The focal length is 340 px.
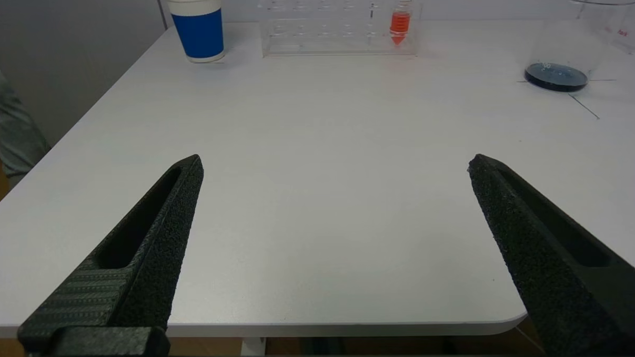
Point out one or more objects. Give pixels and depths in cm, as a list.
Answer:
- red tube (400, 21): 50.1 cm

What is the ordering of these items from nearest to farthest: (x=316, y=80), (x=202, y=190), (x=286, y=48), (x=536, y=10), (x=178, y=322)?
(x=178, y=322) → (x=202, y=190) → (x=316, y=80) → (x=286, y=48) → (x=536, y=10)

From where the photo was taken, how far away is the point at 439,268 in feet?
0.798

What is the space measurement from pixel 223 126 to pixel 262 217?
0.488 feet

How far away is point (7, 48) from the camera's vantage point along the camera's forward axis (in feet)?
2.387

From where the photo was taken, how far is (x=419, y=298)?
0.225 m

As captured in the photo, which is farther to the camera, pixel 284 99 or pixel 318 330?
pixel 284 99

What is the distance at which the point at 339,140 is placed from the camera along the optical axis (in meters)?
0.359

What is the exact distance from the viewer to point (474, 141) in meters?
0.358

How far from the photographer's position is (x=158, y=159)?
33.6 cm

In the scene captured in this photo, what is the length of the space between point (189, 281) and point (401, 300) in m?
0.145

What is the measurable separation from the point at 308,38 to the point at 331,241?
383mm

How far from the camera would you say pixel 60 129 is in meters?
0.889

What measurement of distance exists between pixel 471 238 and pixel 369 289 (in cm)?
9.4

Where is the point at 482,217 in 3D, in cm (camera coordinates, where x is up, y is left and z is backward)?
(-3.2, -13.5, -27.9)

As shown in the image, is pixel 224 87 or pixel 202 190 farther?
pixel 224 87

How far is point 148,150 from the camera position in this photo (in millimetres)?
348

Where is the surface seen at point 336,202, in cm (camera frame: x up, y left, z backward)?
(-2.0, -1.6, -29.2)
